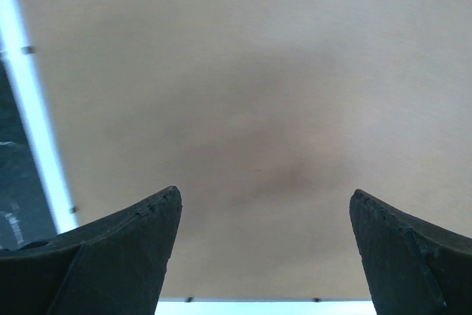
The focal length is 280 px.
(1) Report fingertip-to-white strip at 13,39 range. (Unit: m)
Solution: 0.196
